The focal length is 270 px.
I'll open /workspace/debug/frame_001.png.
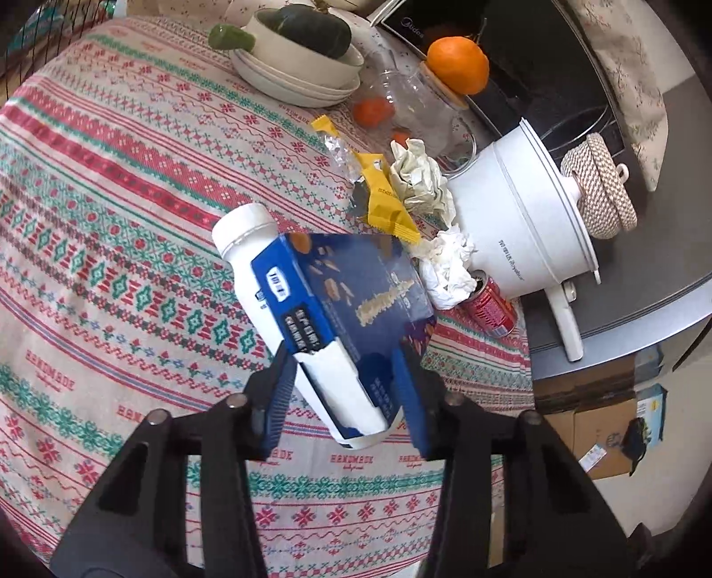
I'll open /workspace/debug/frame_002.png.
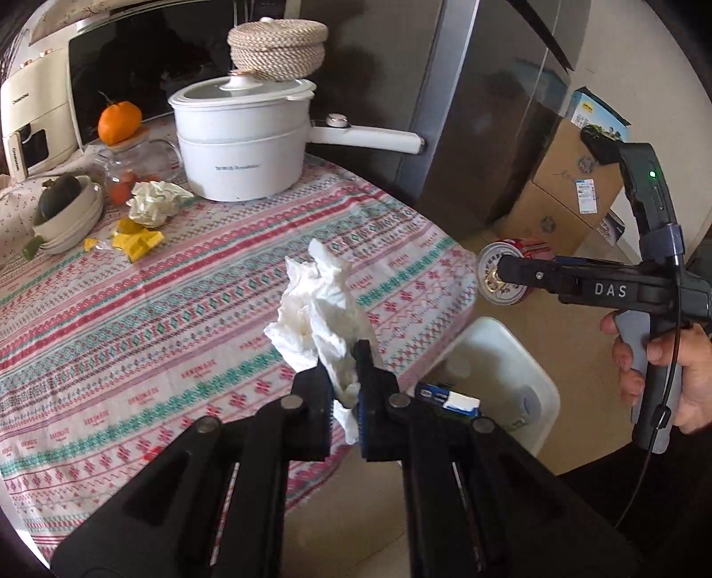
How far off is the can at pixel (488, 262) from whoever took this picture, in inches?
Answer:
roughly 7.2 inches
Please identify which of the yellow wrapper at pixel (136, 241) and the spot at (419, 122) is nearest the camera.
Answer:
the yellow wrapper at pixel (136, 241)
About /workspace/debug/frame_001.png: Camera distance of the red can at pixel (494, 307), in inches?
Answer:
roughly 11.1 inches
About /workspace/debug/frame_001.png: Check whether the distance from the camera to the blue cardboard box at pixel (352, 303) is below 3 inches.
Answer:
no
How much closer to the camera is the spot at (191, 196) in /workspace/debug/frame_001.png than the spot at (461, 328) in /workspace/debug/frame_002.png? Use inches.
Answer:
6.6 inches
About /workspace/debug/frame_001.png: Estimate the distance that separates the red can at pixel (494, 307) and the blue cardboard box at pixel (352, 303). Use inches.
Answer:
roughly 9.4 inches
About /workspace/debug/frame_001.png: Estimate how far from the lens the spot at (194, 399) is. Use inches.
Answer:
roughly 5.0 inches
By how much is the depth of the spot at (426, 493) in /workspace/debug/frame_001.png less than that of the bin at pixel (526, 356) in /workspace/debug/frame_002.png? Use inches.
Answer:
6.4 inches
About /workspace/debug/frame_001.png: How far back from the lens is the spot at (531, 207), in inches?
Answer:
roughly 9.3 inches
